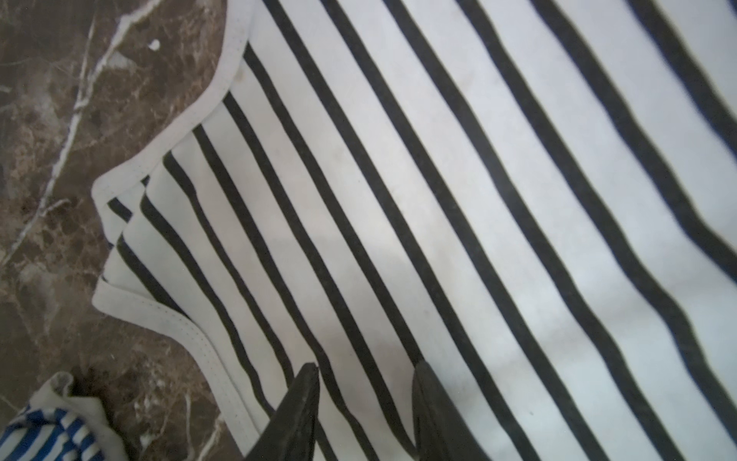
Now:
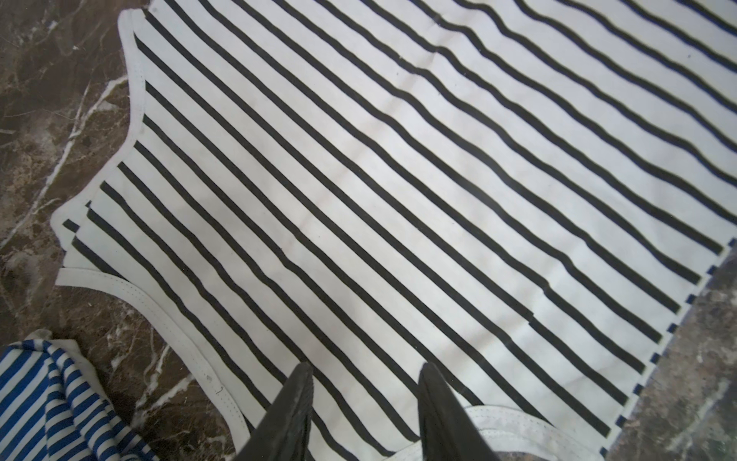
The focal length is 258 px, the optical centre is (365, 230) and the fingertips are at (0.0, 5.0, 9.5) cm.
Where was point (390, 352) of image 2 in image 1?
out of view
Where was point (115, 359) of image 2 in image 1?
[145, 436]
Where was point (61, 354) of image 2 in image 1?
[79, 428]
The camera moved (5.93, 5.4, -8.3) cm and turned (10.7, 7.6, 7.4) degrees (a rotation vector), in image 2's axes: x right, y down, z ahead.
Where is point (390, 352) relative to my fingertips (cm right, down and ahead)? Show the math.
Same point in image 1: out of view, so can't triangulate
Depth ~ 15.9 cm
Right of the camera ~ 1.6 cm
Down from the camera ~ 7.0 cm
From the fingertips = (right, down, depth) - fingertips = (1.6, 7.0, 15.9) - (0.0, 5.0, 9.5) = (1.6, 2.0, 6.4) cm
Between the fingers? no
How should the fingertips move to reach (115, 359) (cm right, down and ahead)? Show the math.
Same point in image 1: (145, 436)
Lens distortion: small
Corrected for the turn = (145, 436) rotated by (-10.7, -7.6, -7.4) degrees = (58, 618)
Shift in y = 618 - 359 = 259 px
Pixels from centre = 618 - 230 = 388 px
Depth = (focal length * move down - pixels from centre * move ahead) / shift = (258 * 5.4 - 388 * (-8.3)) / 259 = (1393.2 - (-3220.4)) / 259 = 4613.6 / 259 = 17.8 cm
Right of the camera ~ -17.3 cm
Down from the camera ~ 8.4 cm
From the fingertips = (right, down, depth) - fingertips = (-17.3, 8.4, 17.8) - (0.0, 5.0, 9.5) = (-17.3, 3.4, 8.3) cm
Between the fingers? no
